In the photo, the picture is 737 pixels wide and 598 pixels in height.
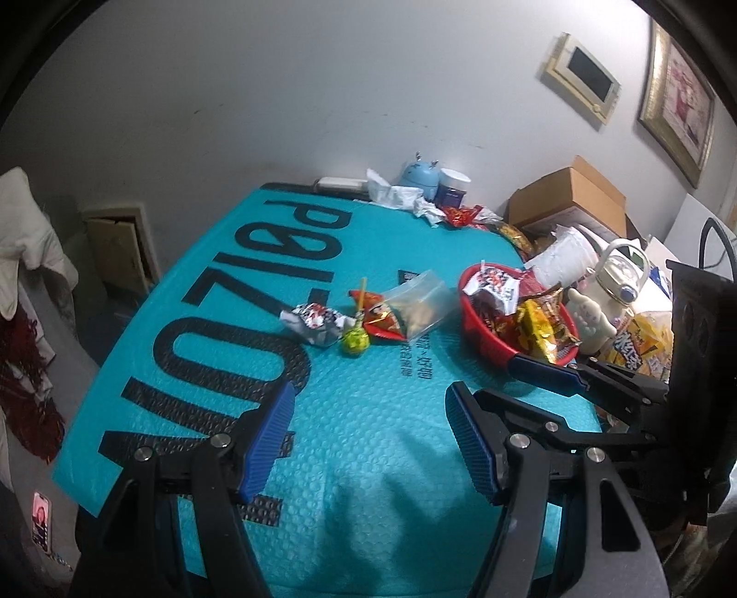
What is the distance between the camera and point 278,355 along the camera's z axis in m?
0.269

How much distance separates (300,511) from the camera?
0.168 m

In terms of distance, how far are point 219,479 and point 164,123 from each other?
83.6 centimetres

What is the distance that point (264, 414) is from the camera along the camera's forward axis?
0.088 metres

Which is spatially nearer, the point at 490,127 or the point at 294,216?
the point at 294,216

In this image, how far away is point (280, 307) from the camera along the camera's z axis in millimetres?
314

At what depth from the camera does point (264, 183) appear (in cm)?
62.0

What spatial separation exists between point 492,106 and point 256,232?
58.1 centimetres

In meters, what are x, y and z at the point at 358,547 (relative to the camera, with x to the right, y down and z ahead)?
(-0.006, 0.175, 0.154)

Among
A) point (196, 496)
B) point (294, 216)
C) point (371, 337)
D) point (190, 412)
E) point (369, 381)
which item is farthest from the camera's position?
point (294, 216)

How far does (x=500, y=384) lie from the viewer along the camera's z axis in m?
0.293

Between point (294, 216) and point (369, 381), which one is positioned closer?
point (369, 381)

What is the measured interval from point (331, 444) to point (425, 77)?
2.213ft

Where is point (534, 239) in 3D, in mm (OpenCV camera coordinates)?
(399, -170, 575)

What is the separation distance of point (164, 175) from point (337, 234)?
0.591 m

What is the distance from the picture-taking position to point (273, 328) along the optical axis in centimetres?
29.2

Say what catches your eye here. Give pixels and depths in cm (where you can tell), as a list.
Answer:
- red basket (484, 333): 26.8 cm
- teal mat (369, 460): 21.1 cm
- yellow snack bag (640, 349)
- white-and-red wrapper (313, 322): 27.2 cm
- green lollipop (355, 342): 27.4 cm
- red packet (380, 317): 29.5 cm

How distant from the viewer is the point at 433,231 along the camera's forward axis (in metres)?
0.529
